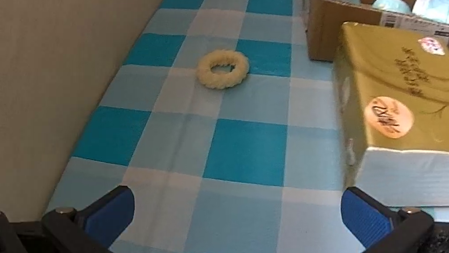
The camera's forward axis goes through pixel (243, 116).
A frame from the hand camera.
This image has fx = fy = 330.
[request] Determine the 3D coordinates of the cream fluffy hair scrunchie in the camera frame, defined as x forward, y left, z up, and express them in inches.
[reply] (11.8, 0.6, 1.9)
